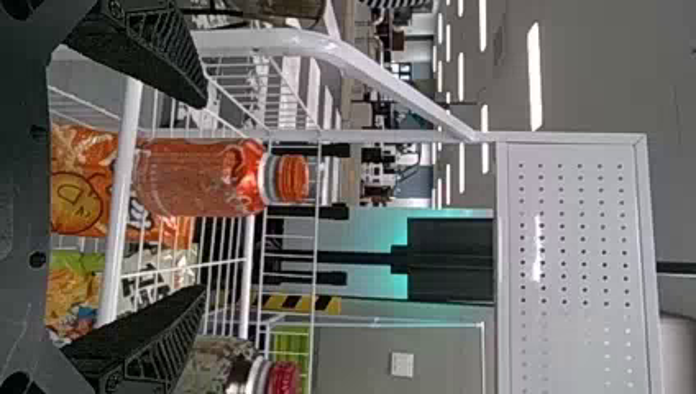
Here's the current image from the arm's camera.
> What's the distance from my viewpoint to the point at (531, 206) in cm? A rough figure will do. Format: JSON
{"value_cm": 47}
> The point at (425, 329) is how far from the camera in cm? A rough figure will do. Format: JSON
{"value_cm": 200}
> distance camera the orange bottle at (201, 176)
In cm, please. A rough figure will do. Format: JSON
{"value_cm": 26}
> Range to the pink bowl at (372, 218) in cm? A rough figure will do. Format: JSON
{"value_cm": null}
